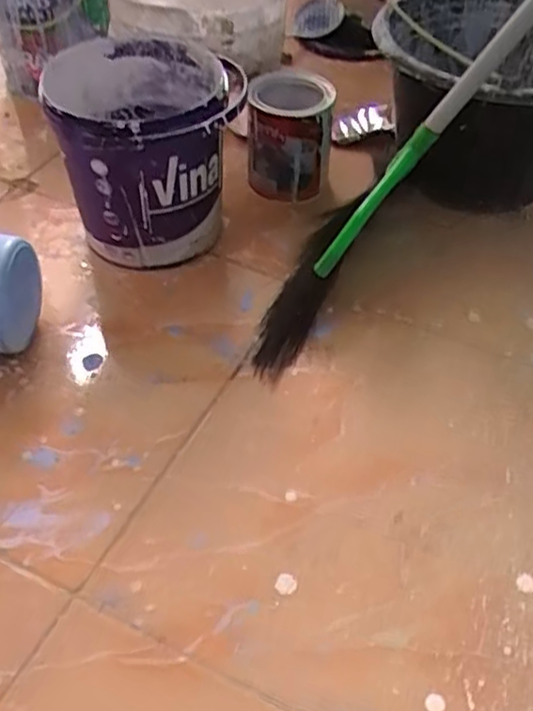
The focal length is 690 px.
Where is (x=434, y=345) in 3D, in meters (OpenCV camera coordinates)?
(0.177, -0.010, 0.719)

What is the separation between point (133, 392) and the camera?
0.687 metres

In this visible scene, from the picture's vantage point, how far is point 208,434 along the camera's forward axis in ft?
2.096

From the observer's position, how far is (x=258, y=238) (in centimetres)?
83.8

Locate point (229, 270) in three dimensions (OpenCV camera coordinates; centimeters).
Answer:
(-4.2, -9.8, 79.2)

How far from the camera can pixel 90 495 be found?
0.596m

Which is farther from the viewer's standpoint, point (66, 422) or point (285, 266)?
point (285, 266)

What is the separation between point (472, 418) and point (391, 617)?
0.219 meters

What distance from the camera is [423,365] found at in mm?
708

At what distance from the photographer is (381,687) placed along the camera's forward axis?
1.593 feet

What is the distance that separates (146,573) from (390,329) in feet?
1.182

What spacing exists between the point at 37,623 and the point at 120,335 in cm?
30.6

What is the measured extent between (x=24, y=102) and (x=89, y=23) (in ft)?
0.499

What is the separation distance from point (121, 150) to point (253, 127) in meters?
0.220

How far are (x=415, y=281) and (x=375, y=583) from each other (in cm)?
36.3

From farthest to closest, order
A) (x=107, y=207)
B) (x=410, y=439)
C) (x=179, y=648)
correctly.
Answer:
(x=107, y=207) → (x=410, y=439) → (x=179, y=648)

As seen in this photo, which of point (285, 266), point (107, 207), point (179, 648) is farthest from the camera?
point (285, 266)

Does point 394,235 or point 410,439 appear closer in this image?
point 410,439

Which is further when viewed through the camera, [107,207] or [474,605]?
[107,207]

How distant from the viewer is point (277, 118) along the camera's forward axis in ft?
2.607

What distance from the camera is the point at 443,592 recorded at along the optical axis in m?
0.533

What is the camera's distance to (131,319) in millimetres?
745

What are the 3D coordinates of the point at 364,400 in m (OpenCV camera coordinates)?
(0.096, 0.044, 0.673)
